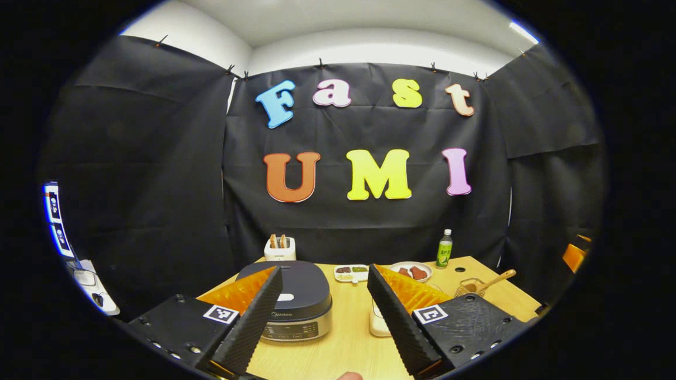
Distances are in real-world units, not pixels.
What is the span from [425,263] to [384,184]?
0.52 m

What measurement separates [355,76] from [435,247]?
1.30 meters

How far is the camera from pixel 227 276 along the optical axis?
0.88m

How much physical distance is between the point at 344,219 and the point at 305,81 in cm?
99.7

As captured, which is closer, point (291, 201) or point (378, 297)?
point (378, 297)

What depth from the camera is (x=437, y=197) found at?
0.95 meters

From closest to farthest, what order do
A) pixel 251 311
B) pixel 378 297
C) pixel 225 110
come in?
pixel 251 311
pixel 378 297
pixel 225 110

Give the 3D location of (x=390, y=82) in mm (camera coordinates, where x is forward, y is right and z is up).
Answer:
(995, 349, 794)

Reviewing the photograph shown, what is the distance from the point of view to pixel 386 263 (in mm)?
944

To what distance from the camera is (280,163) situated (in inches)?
38.56

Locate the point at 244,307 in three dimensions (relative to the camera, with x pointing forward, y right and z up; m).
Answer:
(0.076, -0.052, -0.077)

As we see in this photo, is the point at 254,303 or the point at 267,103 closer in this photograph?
the point at 254,303

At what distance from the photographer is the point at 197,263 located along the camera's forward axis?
719mm

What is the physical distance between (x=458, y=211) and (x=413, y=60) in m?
1.29

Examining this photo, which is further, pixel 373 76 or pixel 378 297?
pixel 373 76

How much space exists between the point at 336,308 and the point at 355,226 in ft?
1.72

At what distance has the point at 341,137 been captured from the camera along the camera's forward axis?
0.99 metres

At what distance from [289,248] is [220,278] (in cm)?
60.0

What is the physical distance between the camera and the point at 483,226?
0.90m

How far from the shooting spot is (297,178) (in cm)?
98.0

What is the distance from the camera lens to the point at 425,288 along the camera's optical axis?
3.81 inches

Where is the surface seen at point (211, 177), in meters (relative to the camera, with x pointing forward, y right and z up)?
(0.865, -0.697, 0.075)

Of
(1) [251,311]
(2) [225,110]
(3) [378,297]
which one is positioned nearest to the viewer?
(1) [251,311]
